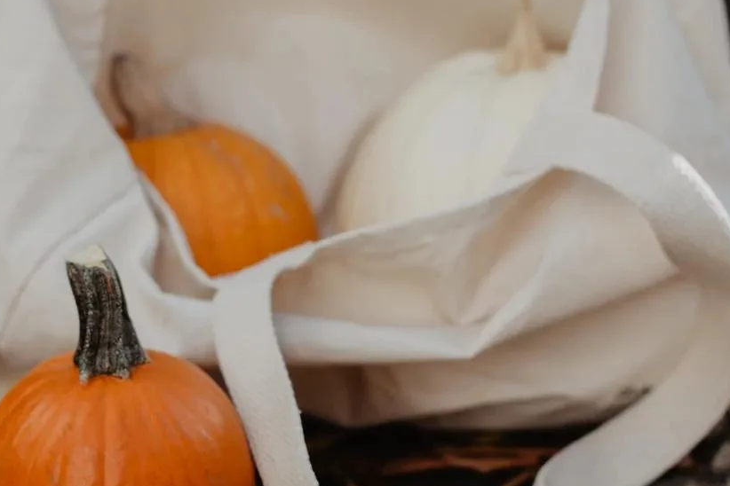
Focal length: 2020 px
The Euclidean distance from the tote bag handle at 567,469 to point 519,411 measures 2.0 inches.
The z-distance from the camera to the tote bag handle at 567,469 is 35.7 inches.
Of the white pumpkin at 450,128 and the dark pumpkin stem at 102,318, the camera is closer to the dark pumpkin stem.
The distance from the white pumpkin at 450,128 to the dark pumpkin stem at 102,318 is 9.2 inches.
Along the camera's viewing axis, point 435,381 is 37.0 inches out.
